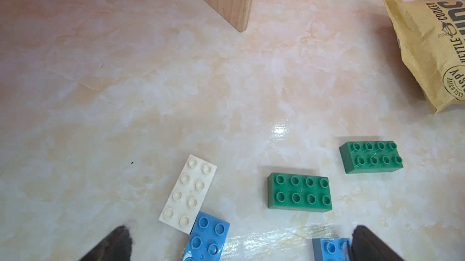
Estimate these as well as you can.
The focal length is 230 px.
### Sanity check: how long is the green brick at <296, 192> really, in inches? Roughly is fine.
3 inches.

